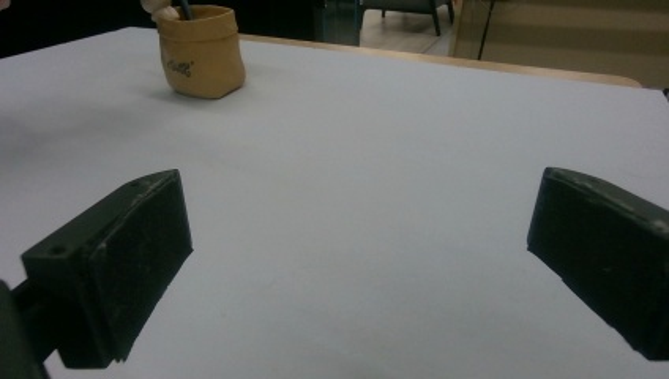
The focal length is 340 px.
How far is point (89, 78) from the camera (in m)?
0.425
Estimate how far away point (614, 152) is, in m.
0.251
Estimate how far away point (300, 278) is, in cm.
17.4
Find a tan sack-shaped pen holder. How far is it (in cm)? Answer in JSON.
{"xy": [201, 56], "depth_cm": 32.9}
